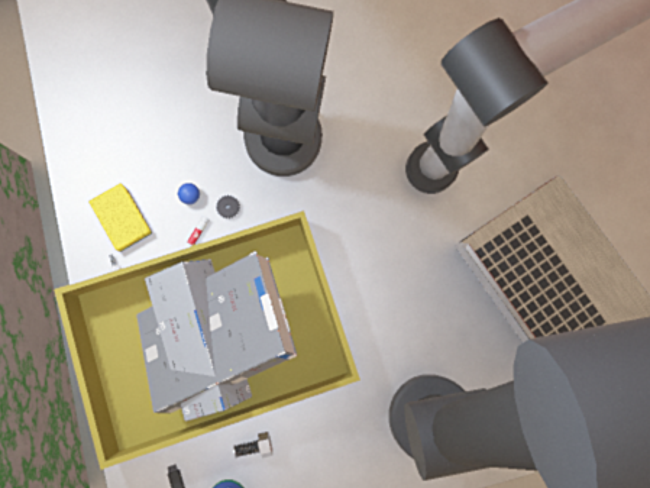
Input: please estimate depth for the sponge at column 119, row 217
I need it in inches. Roughly is fine. Tell me briefly.
Output: Roughly 37 inches from the viewpoint.
Input: How far back from the lens is the laptop at column 553, row 267, in inches? Roughly is fine. Tell me briefly.
Output: 39 inches or so.
Input: Could you tell me how far apart the sponge at column 119, row 217 and the laptop at column 553, row 267 really are, in inches? Roughly is fine. Tell me briefly.
Output: They're about 27 inches apart.
Input: distance camera point column 340, row 57
I need it in inches. Roughly is fine. Tell me briefly.
Output: Looks like 40 inches.
Input: Work out how far the bolt at column 255, row 446 is from point column 99, row 346. I need it in inches. Roughly is fine. Tell me briefly.
Output: It comes to 11 inches.
Input: How far away from the viewer does the bolt at column 255, row 446 sit, in inches? Roughly is fine. Tell me briefly.
Output: The camera is 36 inches from the bolt at column 255, row 446.
Input: Distance from camera to point column 582, row 213: does it exceed 71 inches?
Output: No
Input: Of point column 99, row 346 and point column 22, row 333, which lies nearer to the camera? Tell me briefly.
Output: The closer one is point column 99, row 346.
